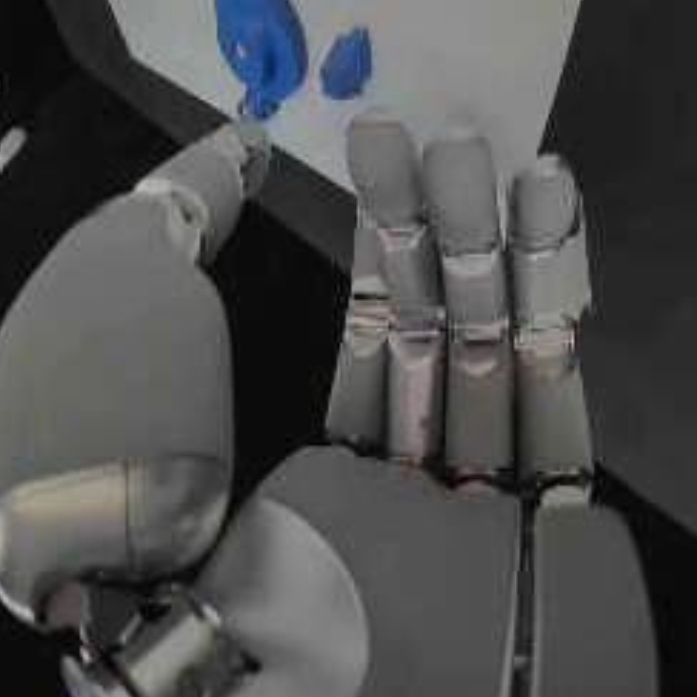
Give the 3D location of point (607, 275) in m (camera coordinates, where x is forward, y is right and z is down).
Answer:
(0.160, 0.119, -0.021)

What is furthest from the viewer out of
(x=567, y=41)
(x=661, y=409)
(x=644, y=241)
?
(x=661, y=409)

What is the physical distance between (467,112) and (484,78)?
16 mm

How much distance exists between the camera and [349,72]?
5.50 inches

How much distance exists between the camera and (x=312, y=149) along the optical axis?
0.220 m

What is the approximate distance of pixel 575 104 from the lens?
116 mm

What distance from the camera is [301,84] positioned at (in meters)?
0.177

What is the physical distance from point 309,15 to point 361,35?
32 millimetres

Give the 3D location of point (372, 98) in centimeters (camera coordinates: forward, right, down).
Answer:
(16.4, 1.2, -9.1)

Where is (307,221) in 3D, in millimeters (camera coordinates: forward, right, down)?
(302, -32, -80)

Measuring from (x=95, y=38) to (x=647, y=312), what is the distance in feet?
1.939

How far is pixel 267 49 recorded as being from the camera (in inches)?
6.25

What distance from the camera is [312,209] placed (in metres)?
0.285

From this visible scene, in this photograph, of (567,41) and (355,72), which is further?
(355,72)

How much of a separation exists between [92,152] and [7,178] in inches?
12.47

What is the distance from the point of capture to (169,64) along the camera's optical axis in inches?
10.50

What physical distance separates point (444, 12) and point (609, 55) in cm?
5.9

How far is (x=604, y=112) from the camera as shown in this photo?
0.364 ft

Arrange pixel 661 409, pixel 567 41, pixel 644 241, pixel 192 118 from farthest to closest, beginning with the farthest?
pixel 192 118, pixel 661 409, pixel 644 241, pixel 567 41

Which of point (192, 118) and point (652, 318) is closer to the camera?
point (652, 318)

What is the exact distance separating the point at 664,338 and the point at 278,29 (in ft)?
0.714

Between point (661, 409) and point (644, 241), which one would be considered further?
point (661, 409)

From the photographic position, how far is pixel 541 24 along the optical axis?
9.9 centimetres
